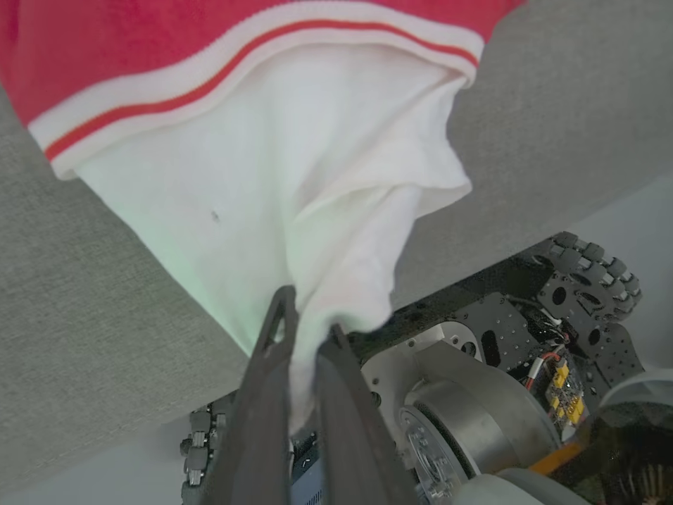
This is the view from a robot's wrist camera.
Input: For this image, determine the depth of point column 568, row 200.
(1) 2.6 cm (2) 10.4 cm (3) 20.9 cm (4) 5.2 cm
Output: 3
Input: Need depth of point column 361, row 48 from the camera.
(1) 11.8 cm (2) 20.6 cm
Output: 1
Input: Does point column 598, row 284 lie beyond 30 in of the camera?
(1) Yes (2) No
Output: 2
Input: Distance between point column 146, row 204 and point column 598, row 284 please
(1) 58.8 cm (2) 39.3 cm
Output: 1
